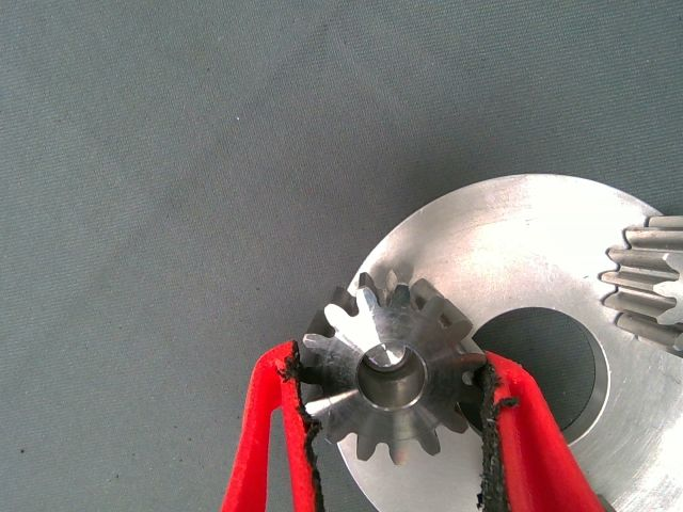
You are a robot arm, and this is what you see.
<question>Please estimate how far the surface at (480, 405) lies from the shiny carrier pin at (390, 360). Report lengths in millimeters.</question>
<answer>Roughly 22 mm in a straight line.</answer>
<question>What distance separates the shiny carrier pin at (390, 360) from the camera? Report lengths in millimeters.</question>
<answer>It's roughly 93 mm from the lens.</answer>
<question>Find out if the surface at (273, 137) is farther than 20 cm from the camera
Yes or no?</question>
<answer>no</answer>
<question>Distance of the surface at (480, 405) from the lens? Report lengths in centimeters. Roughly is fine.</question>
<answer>That's 9 cm.</answer>
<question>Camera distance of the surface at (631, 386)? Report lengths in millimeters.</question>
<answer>Around 134 mm.</answer>
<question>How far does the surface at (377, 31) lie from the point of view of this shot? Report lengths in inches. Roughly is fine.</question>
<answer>Close to 5 in.</answer>
